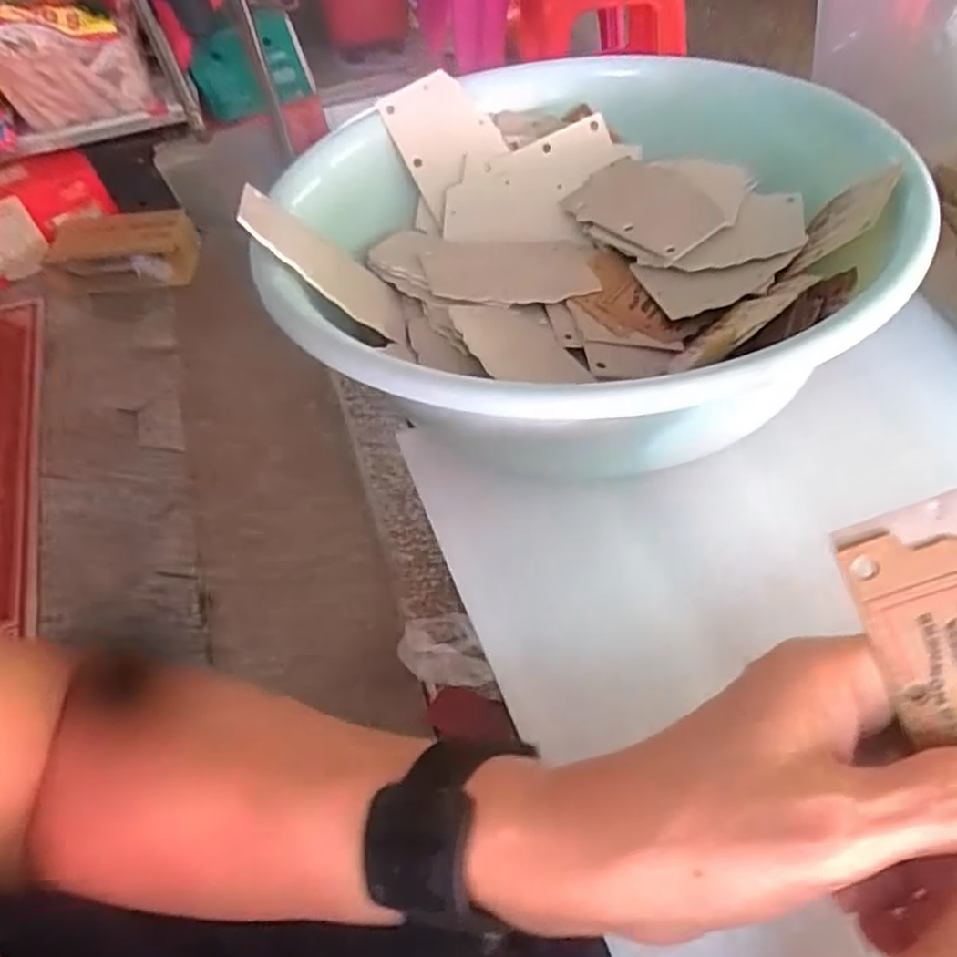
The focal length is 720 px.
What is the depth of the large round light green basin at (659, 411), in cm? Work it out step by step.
Opposite edges: (247, 247), (937, 247)
Actual span ≈ 33.5 cm
Apparent span = 937 - 247 = 690 px
Depth = focal length · actual span / apparent span = 720 · 33.5 / 690 = 35.0 cm
